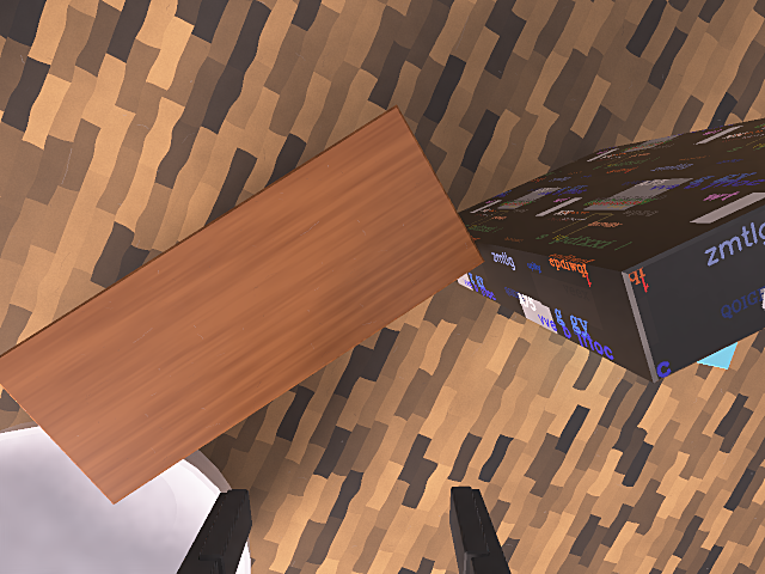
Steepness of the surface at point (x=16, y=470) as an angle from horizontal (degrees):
41
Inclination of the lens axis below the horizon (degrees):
76
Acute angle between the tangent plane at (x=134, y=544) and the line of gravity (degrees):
90
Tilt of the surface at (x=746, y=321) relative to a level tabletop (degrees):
0
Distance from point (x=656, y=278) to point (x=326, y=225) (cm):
10
